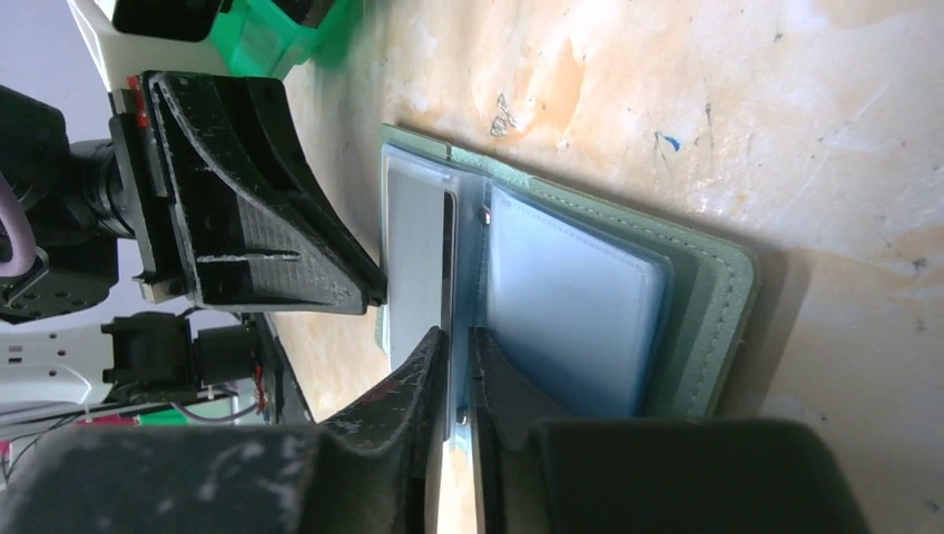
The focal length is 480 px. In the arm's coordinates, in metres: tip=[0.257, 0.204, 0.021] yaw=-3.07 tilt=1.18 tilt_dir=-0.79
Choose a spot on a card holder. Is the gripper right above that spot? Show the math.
Card holder: at (689, 300)
Going straight down, the gripper lands at: (459, 336)
Gap right in the picture ≈ 0.073 m
Gap up in the picture ≈ 0.020 m
Picture right, in the arm's axes = (cos(yaw), sin(yaw)) = (cos(-3.07), sin(-3.07)) = (-0.997, -0.072)
Picture up, in the arm's axes = (-sin(yaw), cos(yaw)) = (0.072, -0.997)
Move = gap right × picture right + gap up × picture up = 0.073 × (-0.997, -0.072) + 0.020 × (0.072, -0.997) = (-0.071, -0.025) m
Target = tip + move = (0.257, 0.204) + (-0.071, -0.025) = (0.186, 0.179) m
Length of the move = √((-0.071)² + (-0.025)²) = 0.075 m
Lined up (within 0.02 m)? 0.075 ≥ 0.02, so no
